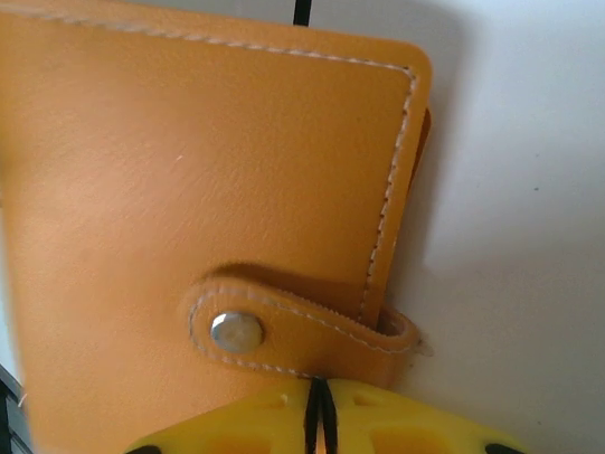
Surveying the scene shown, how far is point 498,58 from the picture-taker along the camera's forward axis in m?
0.070

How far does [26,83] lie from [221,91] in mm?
33

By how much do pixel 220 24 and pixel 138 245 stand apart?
4.1cm

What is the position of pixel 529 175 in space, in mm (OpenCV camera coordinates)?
(36, -8, 70)

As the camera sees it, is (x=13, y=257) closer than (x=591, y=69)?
No

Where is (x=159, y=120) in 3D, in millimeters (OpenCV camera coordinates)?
(-23, -17, 73)

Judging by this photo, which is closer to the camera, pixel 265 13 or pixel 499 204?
pixel 499 204

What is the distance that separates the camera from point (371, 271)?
0.253 ft

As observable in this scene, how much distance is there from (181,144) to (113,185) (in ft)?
0.050

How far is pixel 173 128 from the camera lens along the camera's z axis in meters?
0.073

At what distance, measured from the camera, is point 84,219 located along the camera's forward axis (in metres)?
0.082

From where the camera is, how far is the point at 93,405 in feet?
0.325

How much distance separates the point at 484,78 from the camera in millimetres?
71

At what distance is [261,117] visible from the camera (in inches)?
2.78

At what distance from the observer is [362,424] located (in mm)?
69

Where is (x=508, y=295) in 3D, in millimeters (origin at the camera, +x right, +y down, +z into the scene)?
(36, 12, 75)

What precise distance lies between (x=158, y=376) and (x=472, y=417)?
0.210ft

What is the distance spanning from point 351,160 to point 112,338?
6.1 centimetres

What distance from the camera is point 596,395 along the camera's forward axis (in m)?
0.070

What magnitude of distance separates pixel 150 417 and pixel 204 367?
2.1 cm
